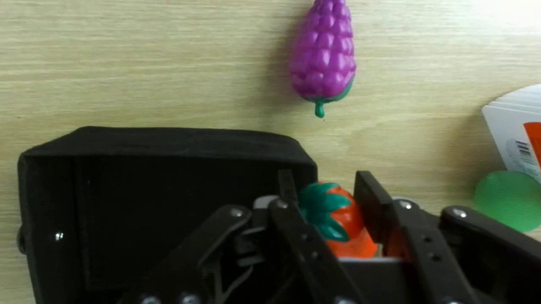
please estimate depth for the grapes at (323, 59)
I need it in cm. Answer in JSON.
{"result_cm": 19.4}
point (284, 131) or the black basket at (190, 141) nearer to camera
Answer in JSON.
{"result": "black basket at (190, 141)"}
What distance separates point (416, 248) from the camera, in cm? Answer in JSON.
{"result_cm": 9.3}
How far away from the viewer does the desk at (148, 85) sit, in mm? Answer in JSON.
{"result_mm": 227}
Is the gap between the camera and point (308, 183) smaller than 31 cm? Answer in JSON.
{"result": true}
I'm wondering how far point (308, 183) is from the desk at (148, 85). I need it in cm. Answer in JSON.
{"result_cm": 13.7}
